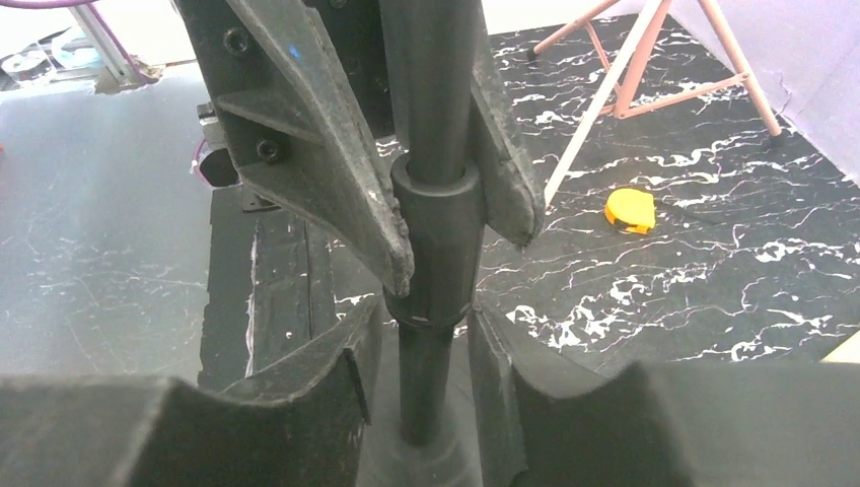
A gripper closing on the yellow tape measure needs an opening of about six centimetres.
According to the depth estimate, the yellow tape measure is fifty-four centimetres from the camera.
